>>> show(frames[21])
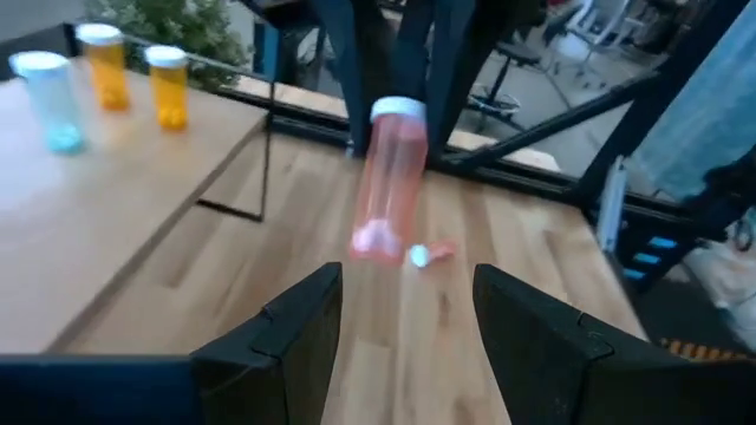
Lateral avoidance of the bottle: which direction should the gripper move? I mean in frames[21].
right
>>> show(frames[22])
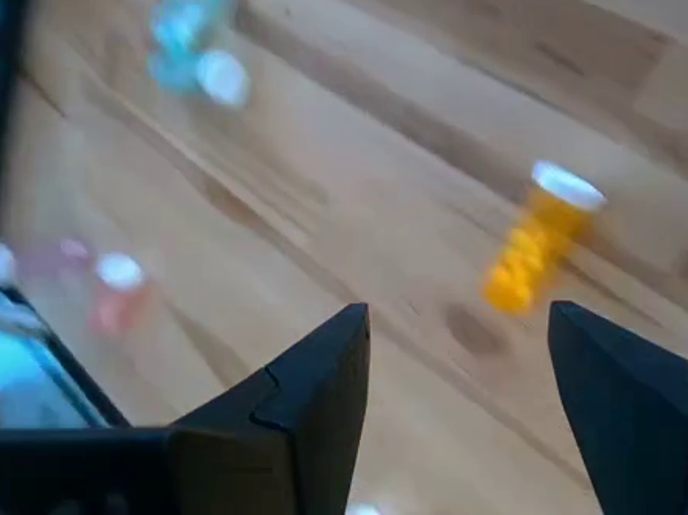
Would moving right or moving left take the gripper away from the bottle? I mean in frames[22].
left
